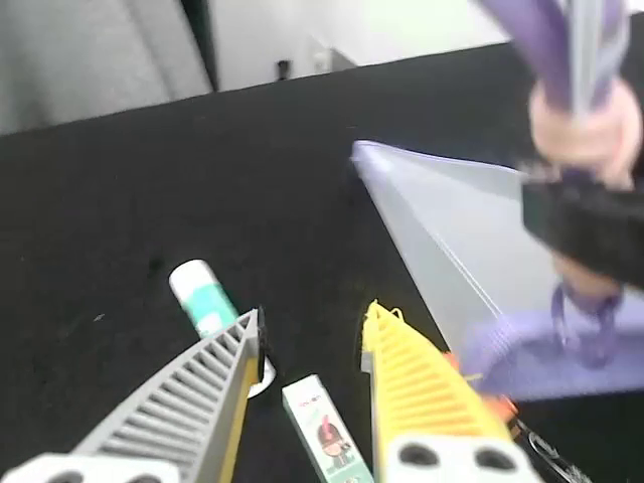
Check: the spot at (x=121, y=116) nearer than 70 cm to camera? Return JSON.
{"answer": true}
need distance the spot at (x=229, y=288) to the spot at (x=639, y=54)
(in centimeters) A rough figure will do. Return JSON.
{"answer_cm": 52}
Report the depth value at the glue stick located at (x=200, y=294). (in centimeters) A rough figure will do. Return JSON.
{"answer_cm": 24}
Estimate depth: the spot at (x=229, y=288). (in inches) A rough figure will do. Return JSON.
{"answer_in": 11}
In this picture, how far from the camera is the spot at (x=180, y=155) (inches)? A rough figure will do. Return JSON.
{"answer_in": 14}
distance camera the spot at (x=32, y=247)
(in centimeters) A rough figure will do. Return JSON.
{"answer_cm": 29}
